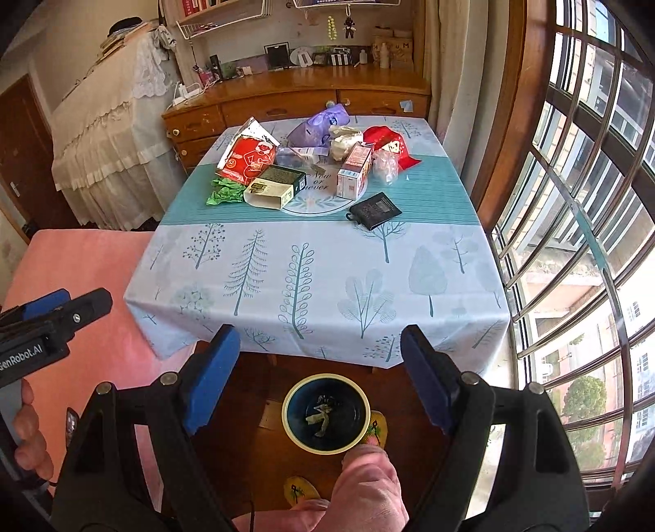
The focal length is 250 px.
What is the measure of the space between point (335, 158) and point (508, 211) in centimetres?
65.2

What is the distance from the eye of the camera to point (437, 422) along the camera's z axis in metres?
0.068

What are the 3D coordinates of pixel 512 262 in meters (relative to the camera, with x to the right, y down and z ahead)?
(0.670, 0.018, 0.692)

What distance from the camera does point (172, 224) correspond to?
19.11 inches

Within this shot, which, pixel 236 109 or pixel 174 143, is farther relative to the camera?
pixel 174 143

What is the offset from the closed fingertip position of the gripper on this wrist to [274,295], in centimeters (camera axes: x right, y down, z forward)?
(-6.7, 1.9, 22.6)

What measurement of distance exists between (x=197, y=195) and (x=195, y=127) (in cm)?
69.2

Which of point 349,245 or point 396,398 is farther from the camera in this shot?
point 396,398

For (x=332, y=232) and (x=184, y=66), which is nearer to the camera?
(x=332, y=232)

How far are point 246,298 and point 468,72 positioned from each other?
0.827 metres

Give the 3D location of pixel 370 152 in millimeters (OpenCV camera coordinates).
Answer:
(100, -209, 469)

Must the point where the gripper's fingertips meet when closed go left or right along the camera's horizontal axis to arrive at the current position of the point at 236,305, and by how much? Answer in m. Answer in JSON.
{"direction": "left", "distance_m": 0.123}

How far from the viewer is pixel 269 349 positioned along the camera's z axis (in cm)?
44.3

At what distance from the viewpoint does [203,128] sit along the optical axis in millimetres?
964

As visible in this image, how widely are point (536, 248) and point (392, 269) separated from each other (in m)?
0.504

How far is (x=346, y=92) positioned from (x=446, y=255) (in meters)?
0.723

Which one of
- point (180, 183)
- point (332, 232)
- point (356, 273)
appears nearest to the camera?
point (356, 273)

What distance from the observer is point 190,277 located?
15.38 inches

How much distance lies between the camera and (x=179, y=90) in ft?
3.095

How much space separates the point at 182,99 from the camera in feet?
3.194

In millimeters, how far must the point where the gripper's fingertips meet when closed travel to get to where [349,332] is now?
216

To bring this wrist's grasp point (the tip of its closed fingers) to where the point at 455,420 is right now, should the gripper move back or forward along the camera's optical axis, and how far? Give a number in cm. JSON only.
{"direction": "back", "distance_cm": 7.0}

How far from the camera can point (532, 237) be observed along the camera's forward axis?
83.9cm

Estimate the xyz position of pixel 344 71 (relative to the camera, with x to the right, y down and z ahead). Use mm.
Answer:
(111, -834, 906)

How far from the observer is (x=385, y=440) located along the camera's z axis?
2.305 feet

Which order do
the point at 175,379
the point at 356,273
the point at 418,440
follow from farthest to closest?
the point at 418,440 > the point at 356,273 > the point at 175,379

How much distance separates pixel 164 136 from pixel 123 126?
0.261m
